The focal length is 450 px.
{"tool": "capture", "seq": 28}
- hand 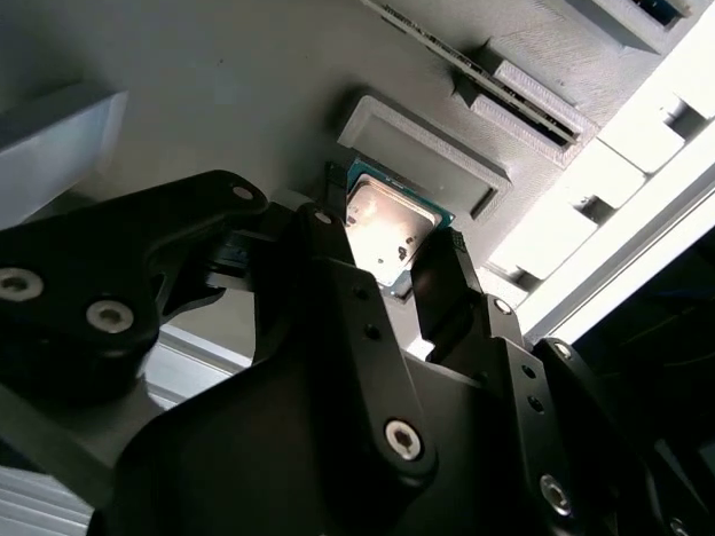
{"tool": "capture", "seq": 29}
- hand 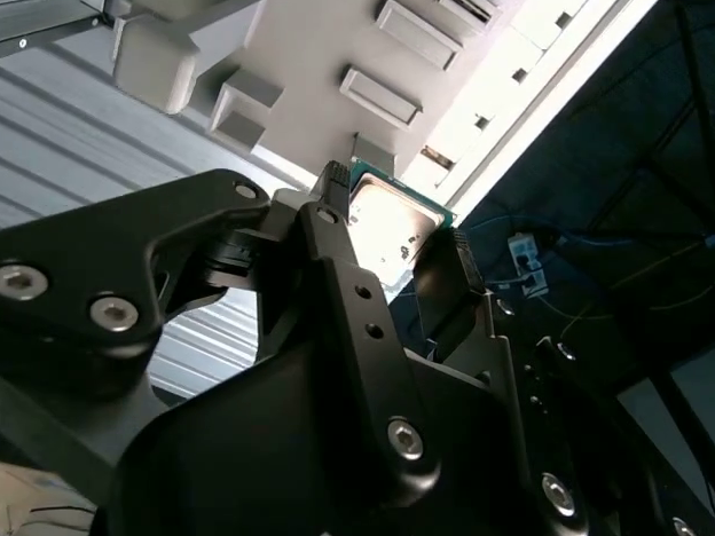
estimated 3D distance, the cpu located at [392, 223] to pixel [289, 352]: 7.7 cm
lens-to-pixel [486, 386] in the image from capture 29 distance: 9.5 cm
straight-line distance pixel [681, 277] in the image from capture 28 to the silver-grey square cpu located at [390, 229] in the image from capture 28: 126.5 cm
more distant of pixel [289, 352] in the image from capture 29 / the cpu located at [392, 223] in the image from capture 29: the cpu located at [392, 223] in the image from capture 29
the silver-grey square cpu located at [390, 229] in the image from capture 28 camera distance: 15.0 cm
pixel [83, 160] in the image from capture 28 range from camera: 14.8 cm
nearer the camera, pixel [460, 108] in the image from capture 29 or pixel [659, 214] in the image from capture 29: pixel [460, 108] in the image from capture 29
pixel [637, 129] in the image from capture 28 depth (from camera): 15.8 cm
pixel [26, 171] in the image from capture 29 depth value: 38.4 cm
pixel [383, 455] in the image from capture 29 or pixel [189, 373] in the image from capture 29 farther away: pixel [189, 373] in the image from capture 29
